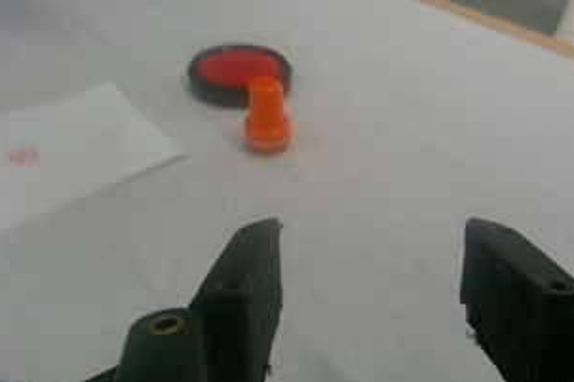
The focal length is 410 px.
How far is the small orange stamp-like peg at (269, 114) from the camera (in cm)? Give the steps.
Actual size: about 2.0 cm
Endpoints: (248, 114), (286, 114)
Size in the image = 286 - 248 = 38 px
Depth = focal length * actual size / size in the image = 410 * 2.0 / 38 = 21.6 cm
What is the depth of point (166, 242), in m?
0.185
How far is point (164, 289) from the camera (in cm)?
16.8
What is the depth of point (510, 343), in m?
0.079
